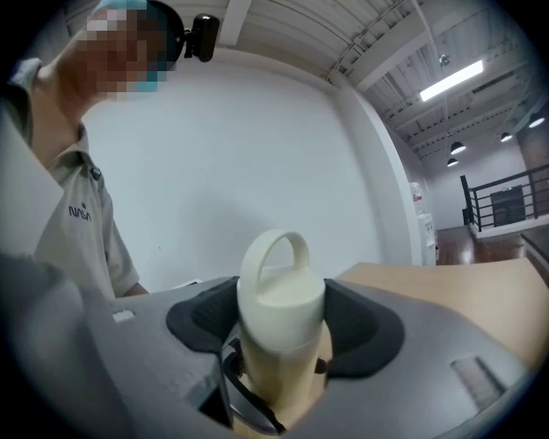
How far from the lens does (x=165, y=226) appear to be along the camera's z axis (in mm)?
460

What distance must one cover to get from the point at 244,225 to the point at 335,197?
61.9 centimetres

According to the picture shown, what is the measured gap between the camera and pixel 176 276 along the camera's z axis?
451mm

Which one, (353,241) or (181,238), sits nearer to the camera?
(181,238)

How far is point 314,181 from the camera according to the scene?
785mm

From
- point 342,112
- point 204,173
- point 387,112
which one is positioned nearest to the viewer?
point 204,173

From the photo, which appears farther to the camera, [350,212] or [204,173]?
[350,212]

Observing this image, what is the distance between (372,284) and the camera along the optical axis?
21.53 inches

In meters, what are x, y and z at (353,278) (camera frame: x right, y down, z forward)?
(0.455, 0.350, 0.671)

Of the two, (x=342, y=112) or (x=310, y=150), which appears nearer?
(x=310, y=150)

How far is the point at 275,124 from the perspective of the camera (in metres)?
0.733

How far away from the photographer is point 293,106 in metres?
0.832

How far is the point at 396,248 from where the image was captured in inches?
36.84

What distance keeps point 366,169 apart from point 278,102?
3.250 ft

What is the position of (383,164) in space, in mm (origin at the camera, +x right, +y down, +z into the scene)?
(975, -487, 929)

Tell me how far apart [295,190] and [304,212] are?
0.445ft

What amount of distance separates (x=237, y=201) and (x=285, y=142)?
1.578 feet

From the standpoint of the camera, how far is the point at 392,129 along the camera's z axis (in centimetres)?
193.3

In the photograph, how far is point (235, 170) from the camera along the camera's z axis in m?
0.601

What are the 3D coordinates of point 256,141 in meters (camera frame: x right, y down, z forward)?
(-0.100, -0.427, 0.665)

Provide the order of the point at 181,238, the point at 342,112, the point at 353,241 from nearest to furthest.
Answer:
the point at 181,238, the point at 353,241, the point at 342,112

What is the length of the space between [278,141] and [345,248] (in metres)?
0.811

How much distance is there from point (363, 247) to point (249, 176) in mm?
953
